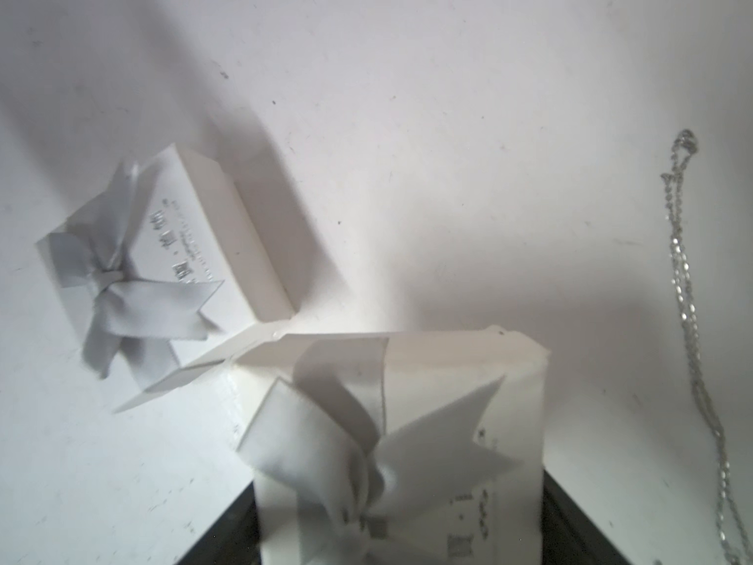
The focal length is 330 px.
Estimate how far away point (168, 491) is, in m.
0.168
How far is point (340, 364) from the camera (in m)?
0.075
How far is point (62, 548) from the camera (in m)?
0.177
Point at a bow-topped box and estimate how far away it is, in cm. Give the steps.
Location: (392, 442)
Edges: (244, 459), (541, 459)
Apparent size = 541 - 244 = 297 px
Actual size ≈ 6.8 cm
Depth = focal length * actual size / apparent size = 330 * 6.8 / 297 = 7.6 cm
